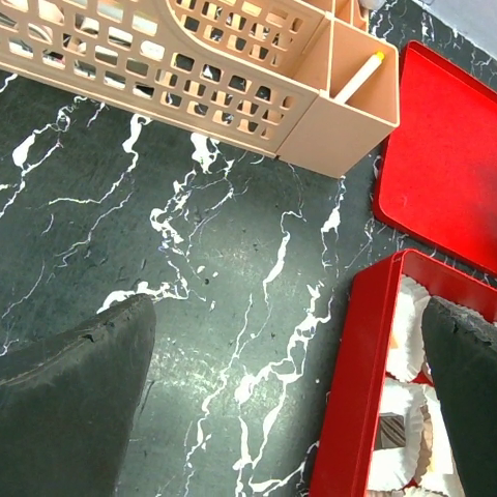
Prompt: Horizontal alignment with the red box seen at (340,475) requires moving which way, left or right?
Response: Right.

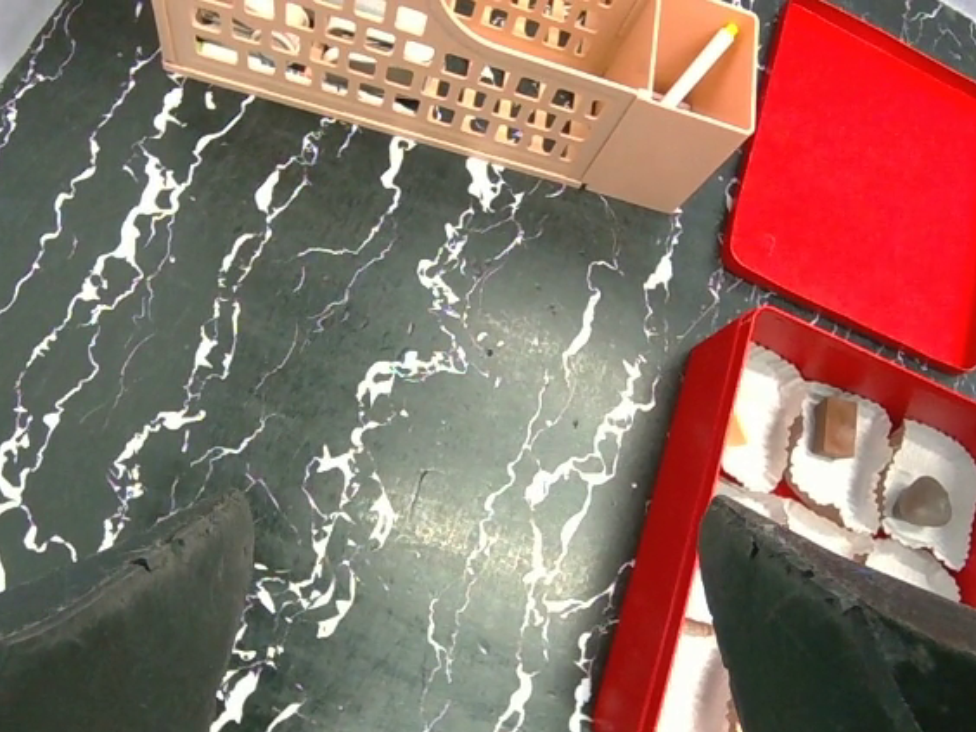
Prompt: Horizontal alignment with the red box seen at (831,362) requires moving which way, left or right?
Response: Right.

